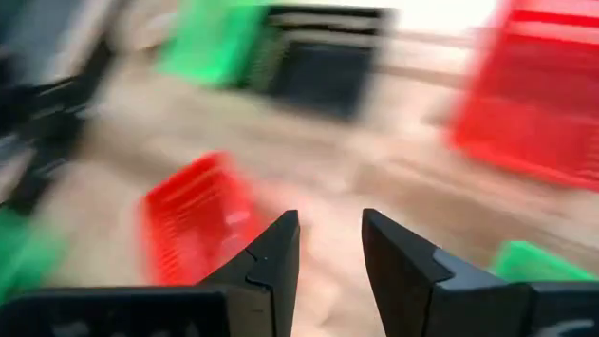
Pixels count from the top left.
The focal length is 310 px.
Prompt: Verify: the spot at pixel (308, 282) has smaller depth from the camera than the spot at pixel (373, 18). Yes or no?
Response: yes

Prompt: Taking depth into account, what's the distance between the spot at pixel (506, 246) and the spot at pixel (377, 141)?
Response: around 14.3 cm

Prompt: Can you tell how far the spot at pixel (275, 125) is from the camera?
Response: around 36.2 cm

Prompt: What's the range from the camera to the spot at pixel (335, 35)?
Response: around 36.0 cm

